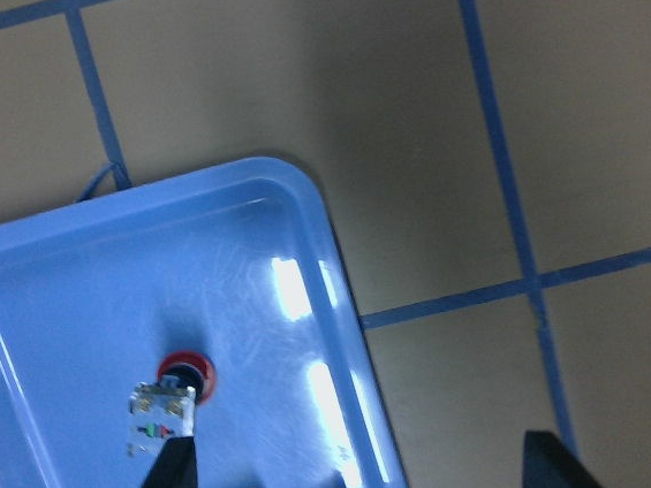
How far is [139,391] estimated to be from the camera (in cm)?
32.0

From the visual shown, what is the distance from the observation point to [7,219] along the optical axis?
324mm

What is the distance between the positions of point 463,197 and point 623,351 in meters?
0.139

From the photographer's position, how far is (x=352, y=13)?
312 millimetres

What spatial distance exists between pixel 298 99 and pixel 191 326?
153 millimetres

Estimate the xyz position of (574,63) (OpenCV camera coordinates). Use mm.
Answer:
(144, -104, 314)

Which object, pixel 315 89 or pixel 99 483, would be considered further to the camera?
pixel 99 483

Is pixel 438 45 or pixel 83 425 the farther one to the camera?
pixel 83 425

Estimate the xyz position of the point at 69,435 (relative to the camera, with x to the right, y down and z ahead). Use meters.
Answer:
(-0.163, 0.122, 0.334)

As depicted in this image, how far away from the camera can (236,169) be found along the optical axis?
0.300 m

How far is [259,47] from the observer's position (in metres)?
0.314

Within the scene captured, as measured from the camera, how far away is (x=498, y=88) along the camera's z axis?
316mm

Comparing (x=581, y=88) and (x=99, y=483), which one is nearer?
(x=581, y=88)

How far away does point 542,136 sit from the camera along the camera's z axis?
0.318m

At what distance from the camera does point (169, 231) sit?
314 millimetres

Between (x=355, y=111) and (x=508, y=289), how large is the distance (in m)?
0.142

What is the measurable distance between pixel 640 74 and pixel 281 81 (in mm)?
208

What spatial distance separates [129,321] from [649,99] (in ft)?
1.109

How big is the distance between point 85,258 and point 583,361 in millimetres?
311

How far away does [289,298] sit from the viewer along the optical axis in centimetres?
32.4

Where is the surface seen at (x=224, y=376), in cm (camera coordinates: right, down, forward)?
(-6.3, 8.3, 33.1)
